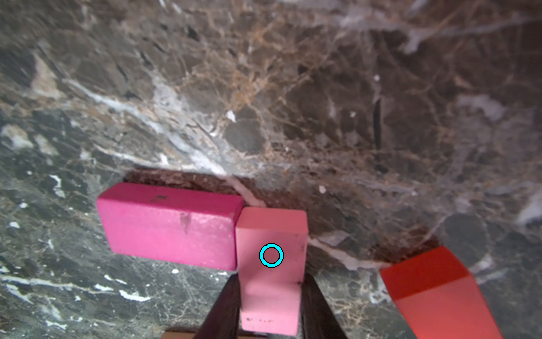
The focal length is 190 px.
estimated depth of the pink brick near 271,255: 78 mm
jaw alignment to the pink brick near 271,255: right 1 mm, up 25 mm
